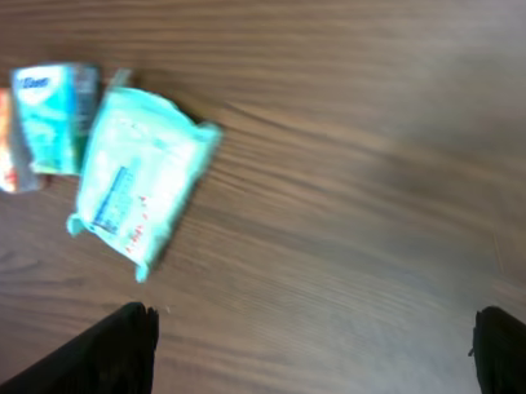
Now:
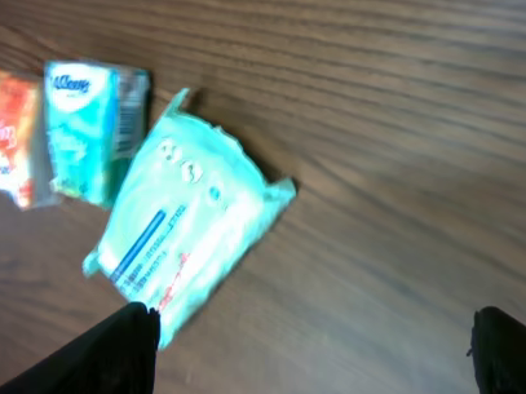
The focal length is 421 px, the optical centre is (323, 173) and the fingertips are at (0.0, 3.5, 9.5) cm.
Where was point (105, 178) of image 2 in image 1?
[73, 152]
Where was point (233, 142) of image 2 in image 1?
[167, 102]
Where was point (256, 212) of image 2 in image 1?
[192, 152]
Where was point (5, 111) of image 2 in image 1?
out of view
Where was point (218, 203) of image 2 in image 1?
[163, 151]
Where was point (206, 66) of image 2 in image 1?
[138, 52]
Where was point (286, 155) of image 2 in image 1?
[207, 106]
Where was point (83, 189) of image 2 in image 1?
[57, 163]
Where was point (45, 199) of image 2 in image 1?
[28, 185]
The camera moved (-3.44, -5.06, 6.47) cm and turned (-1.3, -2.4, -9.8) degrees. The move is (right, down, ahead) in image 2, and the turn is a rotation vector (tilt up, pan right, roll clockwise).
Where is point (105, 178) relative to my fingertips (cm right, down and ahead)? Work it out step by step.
Match in image 1: (73, 152)
Lens distortion: small
Without the rotation = (73, 152) rotated by (1.3, 2.4, 9.8) degrees = (103, 103)
Disparity in y = 103 - 178 = -75 px
Pixels from centre = 103 - 173 = -70 px
Depth = (focal length * move down - pixels from centre * move ahead) / disparity = (421 * (-5.06) - (-70) * 6.47) / (-75) = (-2130.26 - (-452.9)) / (-75) = -1677.36 / (-75) = 22.4 cm
Right of the camera = (x - centre x) * depth / focal length = (105 - 323) * 22.4 / 421 = -11.6 cm
Down from the camera = (y - centre y) * depth / focal length = (178 - 173) * 22.4 / 421 = 0.3 cm
From the fingertips = (right, down, depth) - fingertips = (-11.6, 0.3, 22.4) - (0.0, 3.5, 9.5) = (-11.6, -3.2, 12.9) cm
Between the fingers? no
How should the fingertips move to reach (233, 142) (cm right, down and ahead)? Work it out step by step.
Match in image 1: (167, 102)
Lens distortion: small
Without the rotation = (167, 102) rotated by (1.3, 2.4, 9.8) degrees = (201, 69)
Disparity in y = 69 - 142 = -73 px
Pixels from centre = 69 - 173 = -104 px
Depth = (focal length * move down - pixels from centre * move ahead) / disparity = (421 * (-5.06) - (-104) * 6.47) / (-73) = (-2130.26 - (-672.88)) / (-73) = -1457.38 / (-73) = 20.0 cm
Right of the camera = (x - centre x) * depth / focal length = (233 - 323) * 20.0 / 421 = -4.3 cm
Down from the camera = (y - centre y) * depth / focal length = (142 - 173) * 20.0 / 421 = -1.5 cm
From the fingertips = (right, down, depth) - fingertips = (-4.3, -1.5, 20.0) - (0.0, 3.5, 9.5) = (-4.3, -5.0, 10.5) cm
Between the fingers? no
